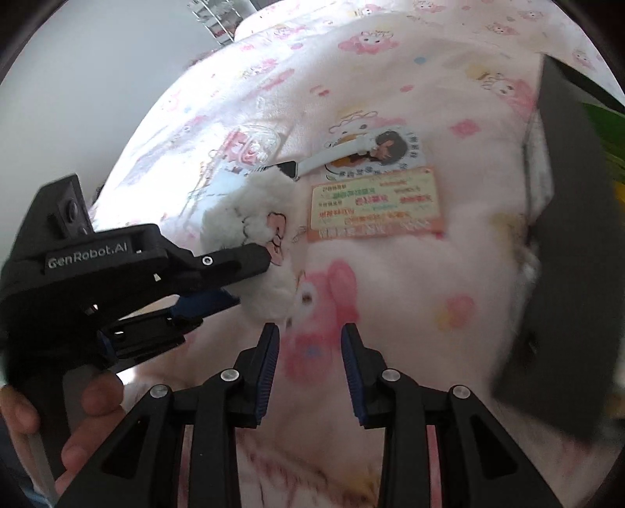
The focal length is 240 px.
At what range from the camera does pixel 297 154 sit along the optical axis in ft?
0.707

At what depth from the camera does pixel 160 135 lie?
36.5 centimetres

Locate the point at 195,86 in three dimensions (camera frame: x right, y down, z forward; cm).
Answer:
(-24.6, -39.0, 37.2)

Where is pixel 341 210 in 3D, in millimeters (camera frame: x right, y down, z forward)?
(25, -42, 178)

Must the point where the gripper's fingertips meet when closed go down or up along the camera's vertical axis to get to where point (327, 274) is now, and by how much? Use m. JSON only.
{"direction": "up", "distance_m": 0.030}

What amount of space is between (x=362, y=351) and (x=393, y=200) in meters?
0.116

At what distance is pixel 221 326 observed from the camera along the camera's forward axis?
174 millimetres

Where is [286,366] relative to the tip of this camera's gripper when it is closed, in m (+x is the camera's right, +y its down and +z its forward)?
(-0.016, 0.033, 0.024)

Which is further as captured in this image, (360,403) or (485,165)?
(485,165)

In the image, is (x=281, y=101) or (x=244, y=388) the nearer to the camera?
(x=244, y=388)

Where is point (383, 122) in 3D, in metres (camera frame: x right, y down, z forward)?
(0.069, -0.133, 0.188)

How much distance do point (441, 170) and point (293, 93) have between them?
21.5 centimetres

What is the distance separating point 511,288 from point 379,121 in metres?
0.181

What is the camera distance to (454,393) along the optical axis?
62 millimetres

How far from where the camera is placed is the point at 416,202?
0.156 metres

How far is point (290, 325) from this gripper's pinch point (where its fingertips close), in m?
0.037

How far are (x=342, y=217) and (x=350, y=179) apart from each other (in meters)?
0.035

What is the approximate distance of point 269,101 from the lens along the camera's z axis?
0.860 ft

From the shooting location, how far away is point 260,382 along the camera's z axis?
0.251ft

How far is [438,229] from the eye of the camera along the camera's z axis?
0.475 ft

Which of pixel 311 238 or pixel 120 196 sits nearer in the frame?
pixel 311 238

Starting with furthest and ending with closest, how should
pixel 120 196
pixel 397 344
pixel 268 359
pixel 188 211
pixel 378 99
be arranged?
pixel 120 196 > pixel 188 211 > pixel 378 99 > pixel 397 344 > pixel 268 359

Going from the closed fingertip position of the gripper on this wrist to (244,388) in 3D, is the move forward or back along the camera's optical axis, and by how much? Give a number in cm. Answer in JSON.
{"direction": "back", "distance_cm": 5.6}

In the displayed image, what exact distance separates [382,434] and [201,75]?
25.65 inches

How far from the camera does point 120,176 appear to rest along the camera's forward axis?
38.6cm

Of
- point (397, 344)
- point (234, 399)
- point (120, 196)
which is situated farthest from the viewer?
point (120, 196)

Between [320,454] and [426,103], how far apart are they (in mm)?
310
